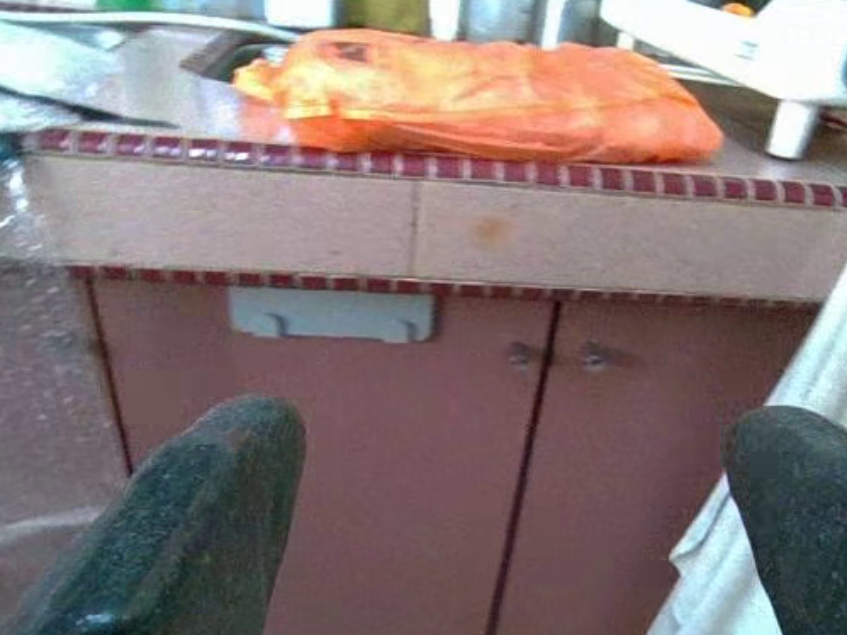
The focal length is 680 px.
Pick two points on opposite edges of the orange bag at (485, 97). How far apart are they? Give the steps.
Physical size ≈ 32.1 cm
Endpoints: (233, 84), (704, 109)
Size in the image = sqrt((704 - 233)^2 + (109 - 84)^2) = 472 px
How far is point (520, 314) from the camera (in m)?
0.515
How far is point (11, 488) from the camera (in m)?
0.496
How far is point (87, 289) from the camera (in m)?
0.439
